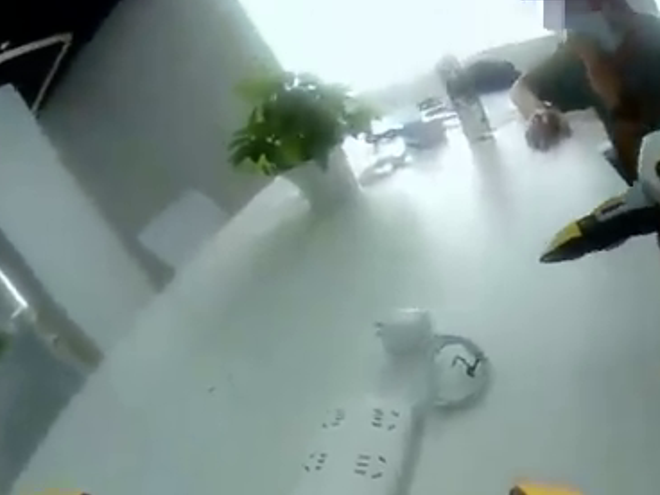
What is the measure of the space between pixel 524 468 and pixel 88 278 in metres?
2.706

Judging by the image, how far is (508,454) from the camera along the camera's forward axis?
23.4 cm

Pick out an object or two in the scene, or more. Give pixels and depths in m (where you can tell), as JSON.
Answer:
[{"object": "seated person", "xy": [616, 51]}, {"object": "white charger", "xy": [406, 332], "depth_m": 0.371}, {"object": "potted plant", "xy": [298, 122], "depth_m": 0.791}, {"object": "white desk", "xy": [239, 356], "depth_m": 0.541}]

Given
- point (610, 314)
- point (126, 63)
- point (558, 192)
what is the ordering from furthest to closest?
1. point (126, 63)
2. point (558, 192)
3. point (610, 314)

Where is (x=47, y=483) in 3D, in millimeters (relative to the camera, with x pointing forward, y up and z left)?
(467, -425, 539)

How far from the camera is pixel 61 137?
2864 mm

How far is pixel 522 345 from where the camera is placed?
1.045 feet

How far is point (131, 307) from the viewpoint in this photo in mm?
2473

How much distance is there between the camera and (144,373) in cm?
66.0

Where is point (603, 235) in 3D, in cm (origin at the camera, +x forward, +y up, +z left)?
(27.7, 2.4, -24.5)

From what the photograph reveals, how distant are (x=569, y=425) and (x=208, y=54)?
8.337 ft

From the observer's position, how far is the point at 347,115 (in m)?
0.801

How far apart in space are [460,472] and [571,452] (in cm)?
9.0

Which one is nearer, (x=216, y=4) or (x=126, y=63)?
(x=216, y=4)

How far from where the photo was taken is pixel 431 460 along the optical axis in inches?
10.34

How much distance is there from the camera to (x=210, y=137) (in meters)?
2.500

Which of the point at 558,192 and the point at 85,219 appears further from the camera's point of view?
the point at 85,219

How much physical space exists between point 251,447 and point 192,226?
1.199 meters
